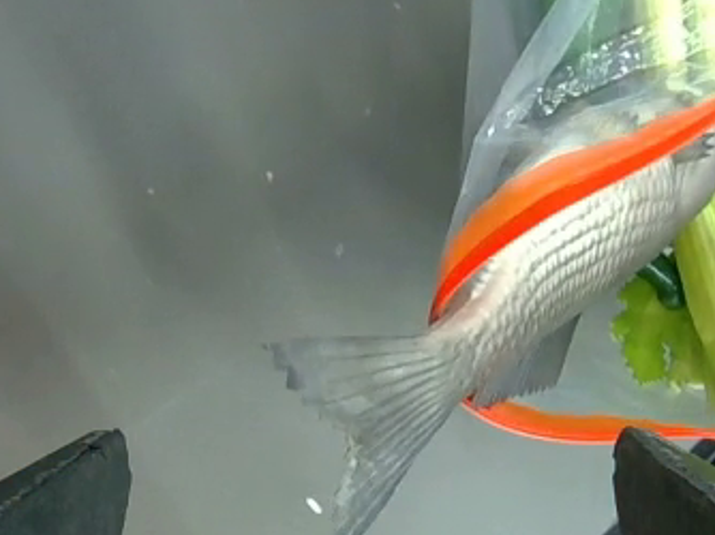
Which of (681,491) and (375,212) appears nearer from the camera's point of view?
(681,491)

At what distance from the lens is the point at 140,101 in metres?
0.236

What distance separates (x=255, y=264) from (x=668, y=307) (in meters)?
0.154

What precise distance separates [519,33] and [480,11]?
0.057 ft

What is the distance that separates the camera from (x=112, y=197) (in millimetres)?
235

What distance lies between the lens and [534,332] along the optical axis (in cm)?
21.4

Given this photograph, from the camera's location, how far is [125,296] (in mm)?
241

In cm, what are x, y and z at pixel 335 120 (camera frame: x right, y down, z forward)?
(-0.7, -4.6, 27.0)

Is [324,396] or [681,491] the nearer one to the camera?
[681,491]

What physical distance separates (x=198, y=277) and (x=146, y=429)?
0.049m

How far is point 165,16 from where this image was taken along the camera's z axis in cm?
23.6

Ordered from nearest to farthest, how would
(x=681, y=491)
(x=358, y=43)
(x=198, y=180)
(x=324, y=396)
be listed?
(x=681, y=491)
(x=324, y=396)
(x=198, y=180)
(x=358, y=43)

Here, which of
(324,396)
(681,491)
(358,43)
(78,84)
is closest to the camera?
(681,491)

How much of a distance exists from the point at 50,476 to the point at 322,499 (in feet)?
0.603

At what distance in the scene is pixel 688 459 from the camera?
0.402 ft

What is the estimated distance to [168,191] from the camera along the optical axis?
9.60 inches

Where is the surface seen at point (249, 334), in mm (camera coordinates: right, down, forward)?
(-34, 22, 265)

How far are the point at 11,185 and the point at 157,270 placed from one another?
0.046 meters

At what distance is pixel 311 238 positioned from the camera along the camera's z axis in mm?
272

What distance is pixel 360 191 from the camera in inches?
10.99

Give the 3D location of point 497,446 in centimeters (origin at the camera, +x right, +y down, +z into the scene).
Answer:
(5.7, 7.2, 33.3)

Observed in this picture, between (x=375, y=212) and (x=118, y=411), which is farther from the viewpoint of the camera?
(x=375, y=212)

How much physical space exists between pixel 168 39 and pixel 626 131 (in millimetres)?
130
